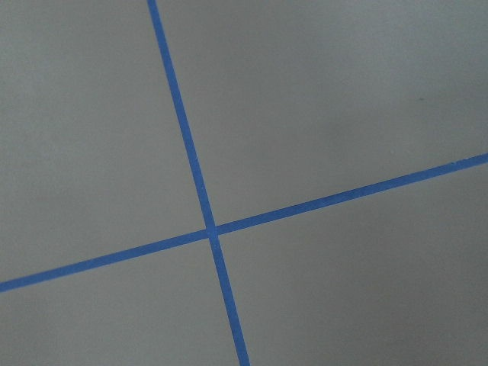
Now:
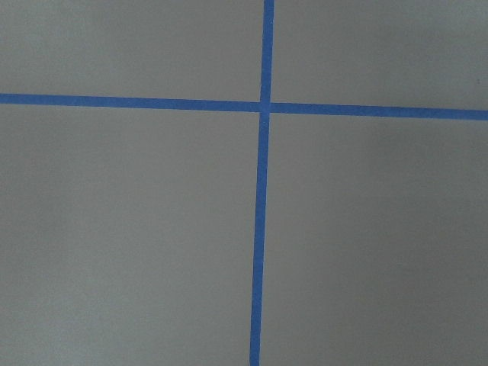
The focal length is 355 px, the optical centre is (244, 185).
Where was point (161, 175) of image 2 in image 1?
[134, 324]
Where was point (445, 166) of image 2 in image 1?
[389, 235]
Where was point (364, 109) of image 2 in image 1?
[300, 207]
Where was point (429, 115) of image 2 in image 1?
[358, 195]
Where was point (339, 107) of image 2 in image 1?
[277, 211]
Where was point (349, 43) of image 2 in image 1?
[268, 154]
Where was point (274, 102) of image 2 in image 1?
[219, 225]
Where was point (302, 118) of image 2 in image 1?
[248, 231]
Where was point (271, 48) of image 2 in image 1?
[202, 179]
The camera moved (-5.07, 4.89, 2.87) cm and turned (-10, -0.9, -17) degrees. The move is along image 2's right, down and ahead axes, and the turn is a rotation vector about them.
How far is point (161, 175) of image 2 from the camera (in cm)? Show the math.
Same point in image 1: (134, 324)
Lens distortion: small
Without the rotation = (134, 324) rotated by (10, 0.9, 17) degrees = (119, 222)
Disparity in y = 222 - 175 = 47 px
Pixels from centre = 222 - 185 = 37 px
Depth = (focal length * move down - pixels from centre * move ahead) / disparity = (355 * 4.89 - 37 * 2.87) / 47 = (1735.95 - 106.19) / 47 = 1629.76 / 47 = 34.7 cm
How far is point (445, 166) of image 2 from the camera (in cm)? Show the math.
Same point in image 1: (389, 235)
Lens distortion: small
Without the rotation = (389, 235) rotated by (10, 0.9, 17) degrees = (381, 214)
Disparity in x = 381 - 445 = -64 px
Pixels from centre = 381 - 244 = 137 px
Depth = (focal length * move right - pixels from centre * move ahead) / disparity = (355 * (-5.07) - 137 * 2.87) / (-64) = (-1799.85 - 393.19) / (-64) = -2193.04 / (-64) = 34.3 cm
